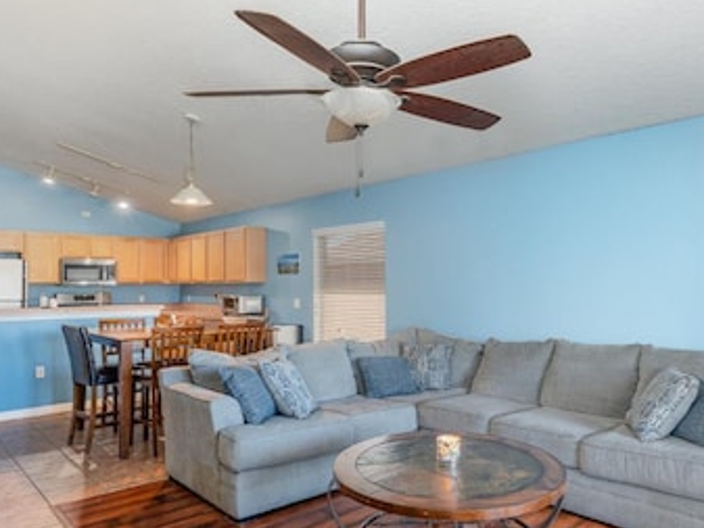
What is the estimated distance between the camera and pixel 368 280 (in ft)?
20.0

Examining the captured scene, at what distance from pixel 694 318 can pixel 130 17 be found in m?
4.07

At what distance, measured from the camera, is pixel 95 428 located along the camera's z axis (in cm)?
480

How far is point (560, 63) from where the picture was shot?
3.14 meters

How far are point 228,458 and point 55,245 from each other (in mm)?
6422

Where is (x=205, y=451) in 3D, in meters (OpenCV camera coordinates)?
(-0.86, 1.14, 3.39)

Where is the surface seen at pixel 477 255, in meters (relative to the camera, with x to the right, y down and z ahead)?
(1.15, -0.07, 4.89)

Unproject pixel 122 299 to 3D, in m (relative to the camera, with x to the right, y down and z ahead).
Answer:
(-3.62, 0.60, 9.31)

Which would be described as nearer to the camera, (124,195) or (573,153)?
(573,153)

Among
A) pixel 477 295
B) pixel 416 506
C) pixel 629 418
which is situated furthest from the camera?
pixel 477 295

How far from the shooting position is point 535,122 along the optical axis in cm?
394

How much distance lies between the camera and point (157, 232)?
9.52m

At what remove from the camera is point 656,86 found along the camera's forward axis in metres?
3.20

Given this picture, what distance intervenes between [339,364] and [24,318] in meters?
3.43

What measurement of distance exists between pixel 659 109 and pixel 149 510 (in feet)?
13.3

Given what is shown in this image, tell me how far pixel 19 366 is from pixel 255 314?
2644 mm

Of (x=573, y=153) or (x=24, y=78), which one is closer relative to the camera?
(x=573, y=153)

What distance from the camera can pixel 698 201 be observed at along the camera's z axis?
3.47 m

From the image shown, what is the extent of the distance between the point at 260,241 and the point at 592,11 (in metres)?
5.26

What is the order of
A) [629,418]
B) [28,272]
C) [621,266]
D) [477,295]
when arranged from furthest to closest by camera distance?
1. [28,272]
2. [477,295]
3. [621,266]
4. [629,418]

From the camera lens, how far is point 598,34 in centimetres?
281

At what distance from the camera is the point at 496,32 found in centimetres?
294

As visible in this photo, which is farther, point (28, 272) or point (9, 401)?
point (28, 272)
